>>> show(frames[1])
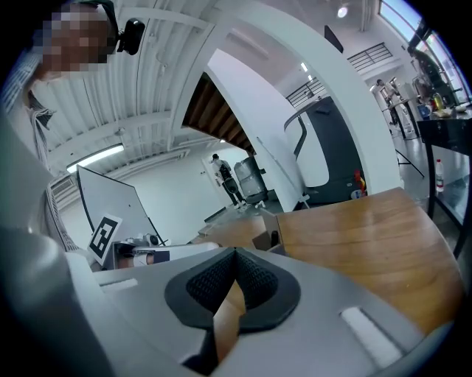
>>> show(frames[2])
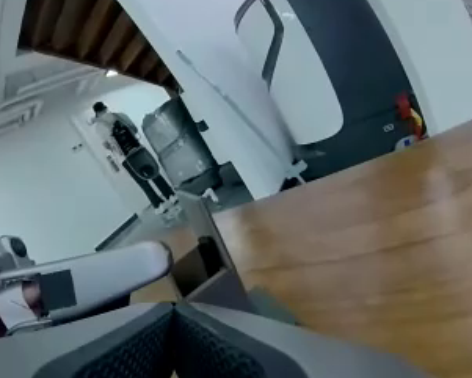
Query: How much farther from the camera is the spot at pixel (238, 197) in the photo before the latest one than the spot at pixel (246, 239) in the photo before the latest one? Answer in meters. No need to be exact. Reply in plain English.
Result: by 2.6 meters
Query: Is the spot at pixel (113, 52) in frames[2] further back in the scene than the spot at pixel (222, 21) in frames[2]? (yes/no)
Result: Yes.
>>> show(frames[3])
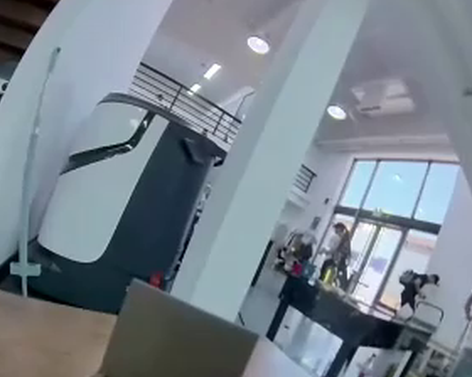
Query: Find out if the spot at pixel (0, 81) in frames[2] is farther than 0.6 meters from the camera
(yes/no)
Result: Yes.
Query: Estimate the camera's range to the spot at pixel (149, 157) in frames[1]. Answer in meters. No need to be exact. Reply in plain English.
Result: I'd say 2.6 meters.
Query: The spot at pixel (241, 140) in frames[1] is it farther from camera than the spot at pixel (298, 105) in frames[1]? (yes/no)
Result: No.
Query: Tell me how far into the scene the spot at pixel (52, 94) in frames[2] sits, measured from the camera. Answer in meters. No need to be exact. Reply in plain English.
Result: It's roughly 2.8 meters from the lens.
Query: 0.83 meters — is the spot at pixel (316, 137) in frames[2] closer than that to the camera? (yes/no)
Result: No.
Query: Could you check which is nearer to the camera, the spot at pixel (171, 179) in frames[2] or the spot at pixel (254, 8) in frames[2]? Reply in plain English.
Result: The spot at pixel (254, 8) in frames[2] is the nearer one.
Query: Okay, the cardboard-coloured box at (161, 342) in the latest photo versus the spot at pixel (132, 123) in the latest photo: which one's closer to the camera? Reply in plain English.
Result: I'd say the cardboard-coloured box at (161, 342) in the latest photo.
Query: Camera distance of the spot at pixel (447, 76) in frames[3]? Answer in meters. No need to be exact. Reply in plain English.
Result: I'd say 1.7 meters.
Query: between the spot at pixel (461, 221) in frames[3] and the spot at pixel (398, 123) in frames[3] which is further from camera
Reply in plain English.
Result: It would be the spot at pixel (398, 123) in frames[3].
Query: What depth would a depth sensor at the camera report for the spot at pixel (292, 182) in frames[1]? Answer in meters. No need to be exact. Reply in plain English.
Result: Maybe 1.0 meters.
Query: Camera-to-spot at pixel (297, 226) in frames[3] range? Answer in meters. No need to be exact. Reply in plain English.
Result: About 6.9 meters from the camera.
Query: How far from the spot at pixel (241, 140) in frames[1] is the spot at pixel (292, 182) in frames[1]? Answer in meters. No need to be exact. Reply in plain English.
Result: ~2.2 meters
